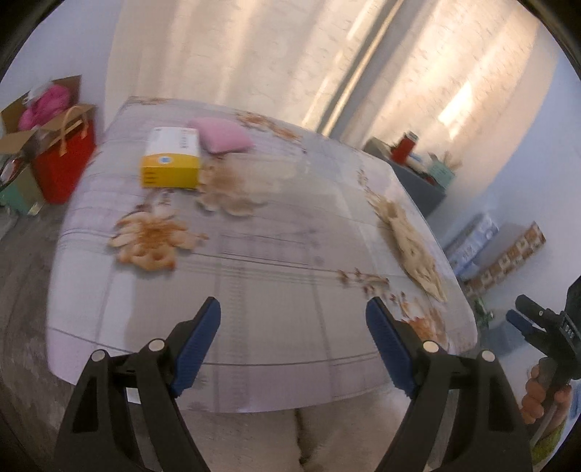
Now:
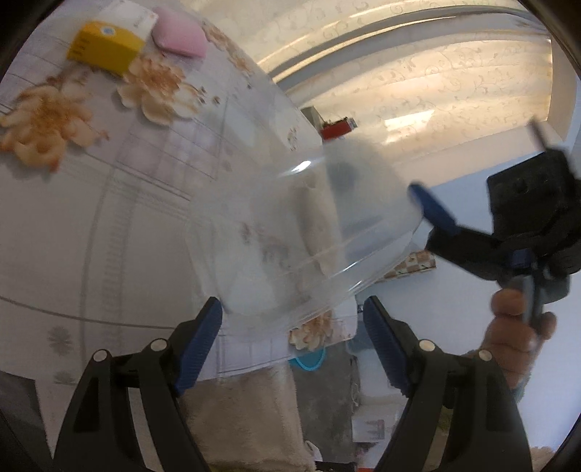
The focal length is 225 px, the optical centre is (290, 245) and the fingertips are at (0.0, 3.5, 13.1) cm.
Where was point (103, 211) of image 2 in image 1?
[220, 290]
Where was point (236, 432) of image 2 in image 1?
[359, 455]
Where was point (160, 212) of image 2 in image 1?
[266, 281]
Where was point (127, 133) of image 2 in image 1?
[220, 230]
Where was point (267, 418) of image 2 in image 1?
[384, 439]
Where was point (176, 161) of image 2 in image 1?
[268, 239]
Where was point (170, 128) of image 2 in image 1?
[253, 216]
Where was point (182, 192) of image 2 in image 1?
[280, 261]
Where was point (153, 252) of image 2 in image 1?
[267, 311]
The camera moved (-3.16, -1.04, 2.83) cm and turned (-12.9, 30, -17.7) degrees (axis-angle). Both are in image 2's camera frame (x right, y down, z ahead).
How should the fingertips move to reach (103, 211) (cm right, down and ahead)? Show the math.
Match in image 1: (220, 290)
Lens distortion: too large to triangulate
Depth ~ 9.9 cm
Right of the camera ~ -11.3 cm
Down from the camera ~ -2.0 cm
From the fingertips = (right, down, depth) - fingertips = (-11.3, -2.0, 9.9) - (0.0, 3.5, 13.1) = (-11.3, -5.5, -3.2) cm
Is that point where the fingertips would close? no
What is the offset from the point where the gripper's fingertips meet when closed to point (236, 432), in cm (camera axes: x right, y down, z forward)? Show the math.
Match in image 1: (359, 455)
Lens distortion: too large to triangulate
Depth ~ 15.4 cm
Right of the camera ~ -5.1 cm
Down from the camera ~ 17.9 cm
From the fingertips = (right, down, depth) - fingertips = (-5.1, 17.9, 15.4) - (0.0, 3.5, 13.1) = (-5.1, 14.4, 2.3) cm
Is that point where the fingertips would close? no
